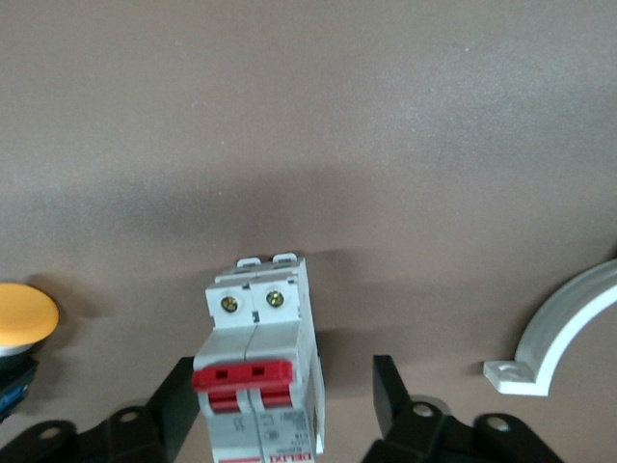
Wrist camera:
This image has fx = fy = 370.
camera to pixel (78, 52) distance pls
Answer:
17.1 centimeters
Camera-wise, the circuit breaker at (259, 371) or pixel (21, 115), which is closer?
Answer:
the circuit breaker at (259, 371)
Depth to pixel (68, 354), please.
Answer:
20.1 centimeters
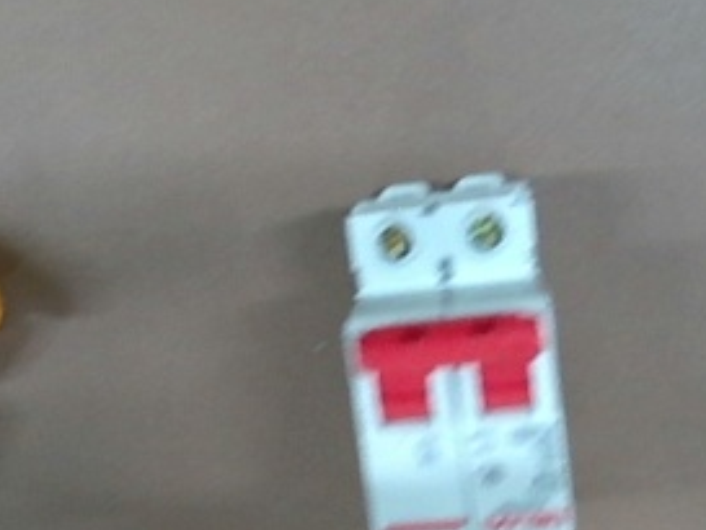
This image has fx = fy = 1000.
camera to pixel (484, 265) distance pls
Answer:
19.6 centimeters
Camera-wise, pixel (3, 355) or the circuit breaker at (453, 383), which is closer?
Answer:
the circuit breaker at (453, 383)
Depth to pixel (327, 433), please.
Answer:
25.0 centimeters
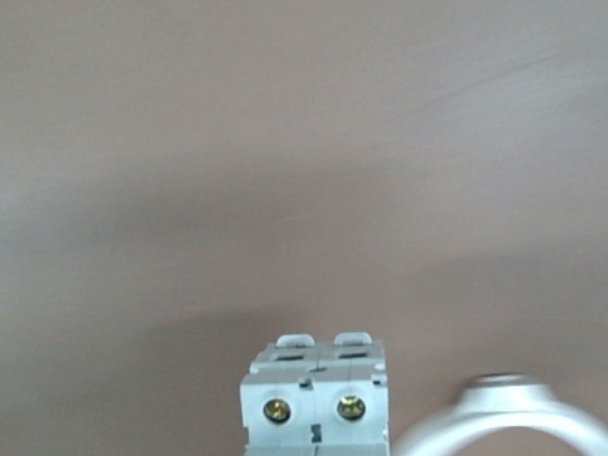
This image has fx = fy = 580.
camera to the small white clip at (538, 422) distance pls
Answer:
25.4 centimeters
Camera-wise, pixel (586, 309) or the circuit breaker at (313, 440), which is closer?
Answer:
the circuit breaker at (313, 440)
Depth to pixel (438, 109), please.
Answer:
25.3 centimeters
